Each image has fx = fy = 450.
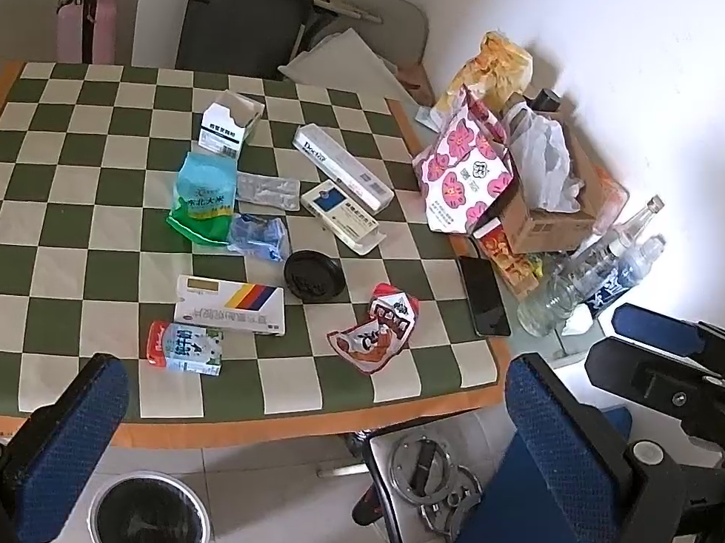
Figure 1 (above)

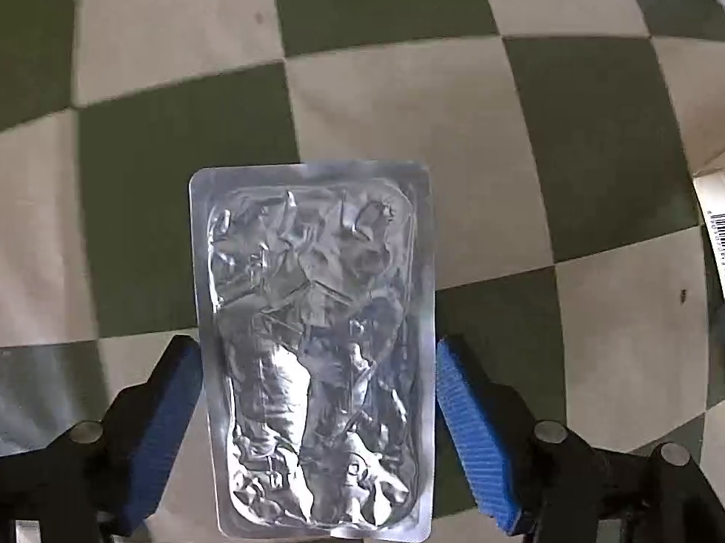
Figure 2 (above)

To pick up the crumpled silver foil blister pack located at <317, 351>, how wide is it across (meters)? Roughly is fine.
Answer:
0.06 metres.
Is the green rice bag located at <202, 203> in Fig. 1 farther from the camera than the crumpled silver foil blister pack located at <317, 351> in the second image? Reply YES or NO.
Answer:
YES.
